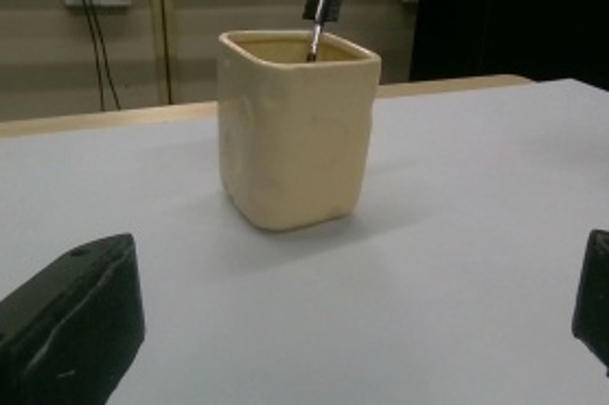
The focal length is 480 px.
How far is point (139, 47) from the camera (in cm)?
139.4
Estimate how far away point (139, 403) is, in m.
0.196
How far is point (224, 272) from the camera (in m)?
0.272
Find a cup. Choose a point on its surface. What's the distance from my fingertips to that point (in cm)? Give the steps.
Where the fingertips would meet: pixel (352, 252), depth: about 11.4 cm
Cup: pixel (294, 125), depth: about 26.3 cm
Forward = object depth - fingertip depth = 26.3 - 11.4 = 14.9 cm
Right of the fingertips: about -1.9 cm
Down from the fingertips: about -6.0 cm
Straight-line distance = sqrt(forward^2 + right^2 + down^2) = sqrt(14.9^2 + (-1.9)^2 + (-6.0)^2) = 16.2 cm
